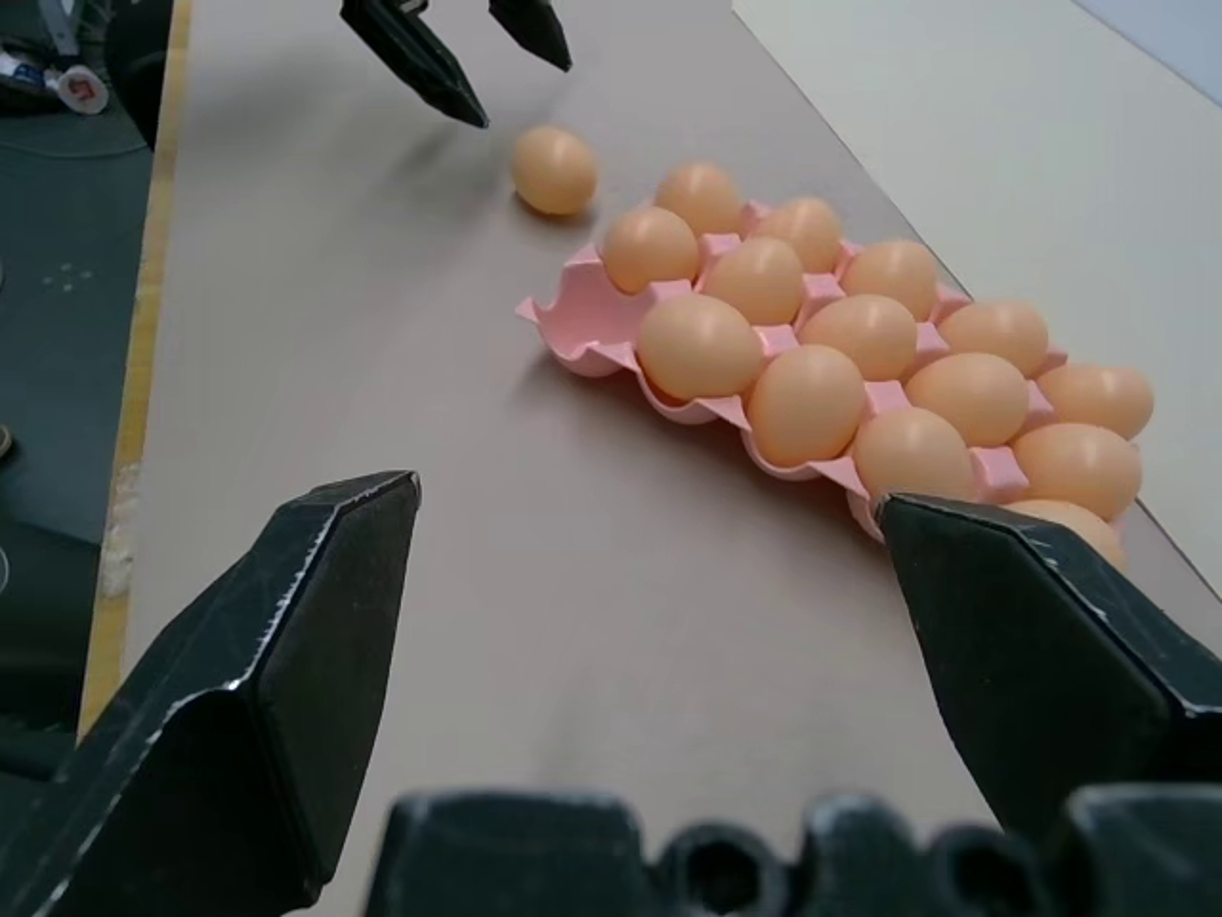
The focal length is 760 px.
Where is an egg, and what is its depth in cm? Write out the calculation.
Location: (871, 329)
Edges: (826, 308), (913, 358)
Apparent size = sqrt((913 - 826)^2 + (358 - 308)^2) = 100 px
Real size ≈ 3.8 cm
Distance from the camera = focal length * real size / apparent size = 760 * 3.8 / 100 = 28.9 cm
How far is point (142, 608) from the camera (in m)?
0.227
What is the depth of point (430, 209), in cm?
37.2
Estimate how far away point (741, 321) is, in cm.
27.5
